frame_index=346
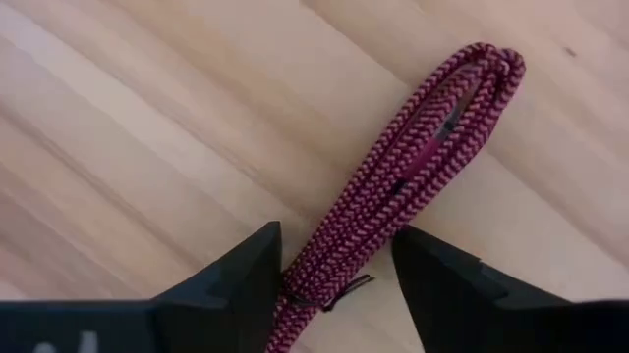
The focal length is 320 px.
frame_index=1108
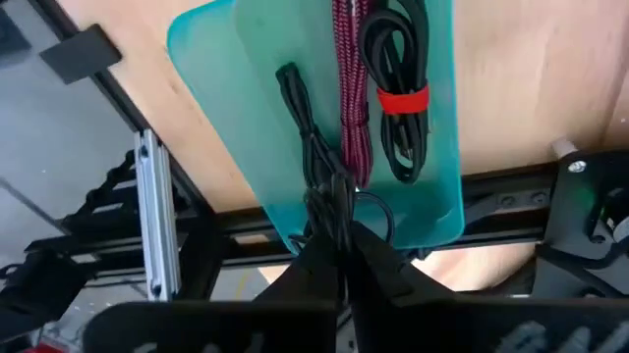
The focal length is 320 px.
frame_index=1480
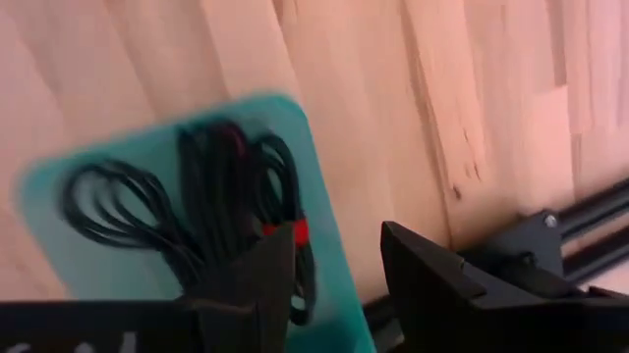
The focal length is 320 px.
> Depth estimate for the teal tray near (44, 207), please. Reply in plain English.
The depth is 0.180 metres.
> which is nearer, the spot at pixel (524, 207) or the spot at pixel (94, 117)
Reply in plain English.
the spot at pixel (94, 117)
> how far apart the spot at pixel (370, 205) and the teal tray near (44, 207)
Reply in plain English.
Best guess: 0.205 metres.
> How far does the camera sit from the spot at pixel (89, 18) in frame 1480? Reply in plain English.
It's about 0.169 metres away.
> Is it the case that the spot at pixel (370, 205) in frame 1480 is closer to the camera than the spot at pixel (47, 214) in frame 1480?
Nope
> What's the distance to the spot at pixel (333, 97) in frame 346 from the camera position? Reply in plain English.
0.090 metres.
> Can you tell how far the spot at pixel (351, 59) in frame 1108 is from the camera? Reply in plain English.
Around 0.179 metres.
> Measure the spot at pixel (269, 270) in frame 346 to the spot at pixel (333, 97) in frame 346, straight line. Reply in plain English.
It comes to 0.050 metres.
